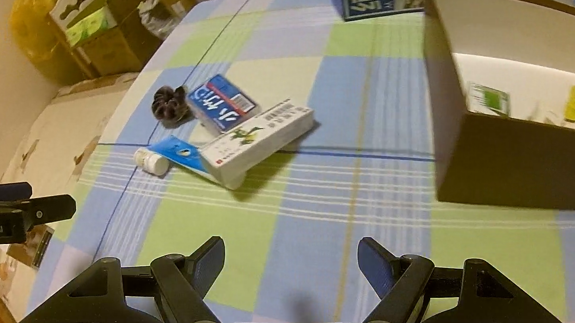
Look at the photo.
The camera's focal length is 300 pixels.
**Question:** Measure the straight-line distance from the dark hair scrunchie at pixel (169, 106) to the blue tube at pixel (181, 155). In cm, please. Spell it out.
**Answer:** eight centimetres

**Question:** Which lies at a shorter distance from the camera: the white medicine box at pixel (260, 139) or the small white bottle at pixel (151, 162)?
**Answer:** the white medicine box

**Question:** 10 centimetres of clearance, enough for the blue-and-red tissue pack at pixel (223, 103)? (yes/no)
**Answer:** yes

